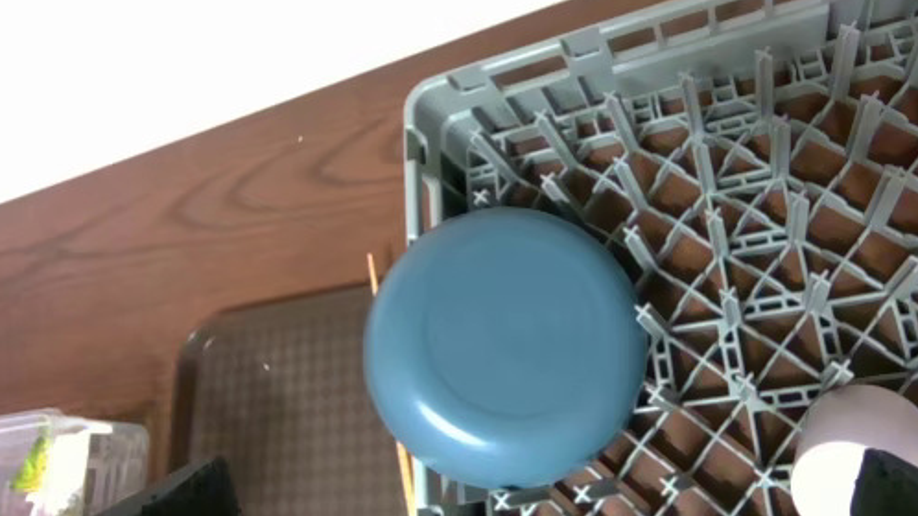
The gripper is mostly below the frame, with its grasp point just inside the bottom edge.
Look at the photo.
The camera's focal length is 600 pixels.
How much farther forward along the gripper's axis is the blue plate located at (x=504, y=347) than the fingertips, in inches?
roughly 10.1 inches
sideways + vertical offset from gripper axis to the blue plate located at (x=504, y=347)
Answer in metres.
left by 0.030 metres; down by 0.121 metres
